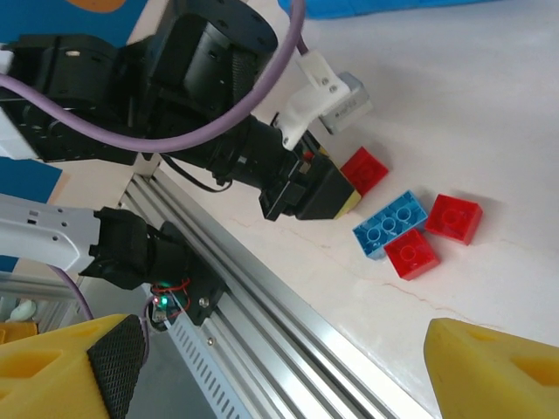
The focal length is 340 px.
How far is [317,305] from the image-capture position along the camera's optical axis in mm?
351

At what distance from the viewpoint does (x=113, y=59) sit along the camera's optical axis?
0.766 feet

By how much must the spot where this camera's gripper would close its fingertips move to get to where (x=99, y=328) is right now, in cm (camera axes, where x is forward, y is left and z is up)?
(-1.3, 4.4, 0.5)

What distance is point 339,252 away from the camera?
35.3 centimetres

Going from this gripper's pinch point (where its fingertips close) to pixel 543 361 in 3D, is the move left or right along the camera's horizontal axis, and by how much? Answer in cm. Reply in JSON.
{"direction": "right", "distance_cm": 5.3}

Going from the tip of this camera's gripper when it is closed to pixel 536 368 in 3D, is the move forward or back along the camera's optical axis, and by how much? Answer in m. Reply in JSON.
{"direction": "back", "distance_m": 0.024}

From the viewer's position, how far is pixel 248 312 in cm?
41.2

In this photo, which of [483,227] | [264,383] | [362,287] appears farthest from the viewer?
[264,383]

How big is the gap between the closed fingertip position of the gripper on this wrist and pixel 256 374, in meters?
0.319

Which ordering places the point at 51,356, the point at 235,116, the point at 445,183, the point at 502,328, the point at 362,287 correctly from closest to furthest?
1. the point at 51,356
2. the point at 235,116
3. the point at 502,328
4. the point at 445,183
5. the point at 362,287

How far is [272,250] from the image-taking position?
413 millimetres

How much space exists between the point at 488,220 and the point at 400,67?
0.638 ft

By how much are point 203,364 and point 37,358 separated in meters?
0.398

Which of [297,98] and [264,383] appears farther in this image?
[264,383]

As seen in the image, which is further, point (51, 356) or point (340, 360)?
point (340, 360)

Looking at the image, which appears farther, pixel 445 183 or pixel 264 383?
pixel 264 383

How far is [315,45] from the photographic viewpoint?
0.474 metres

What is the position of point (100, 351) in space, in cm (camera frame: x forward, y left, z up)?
(7.4, 3.9, -3.1)

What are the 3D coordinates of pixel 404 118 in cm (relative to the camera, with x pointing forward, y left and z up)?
(35.0, -13.0, 9.3)

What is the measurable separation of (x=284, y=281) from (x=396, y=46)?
0.293 m

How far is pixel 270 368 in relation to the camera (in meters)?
0.367

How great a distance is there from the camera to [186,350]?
46.0 cm

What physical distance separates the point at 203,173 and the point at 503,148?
16.41 inches

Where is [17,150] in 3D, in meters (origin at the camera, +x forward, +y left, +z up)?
(0.228, 0.175, 0.040)

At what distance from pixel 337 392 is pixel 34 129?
317mm

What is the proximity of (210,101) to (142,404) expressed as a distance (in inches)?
18.20

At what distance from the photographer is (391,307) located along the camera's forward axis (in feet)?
0.991
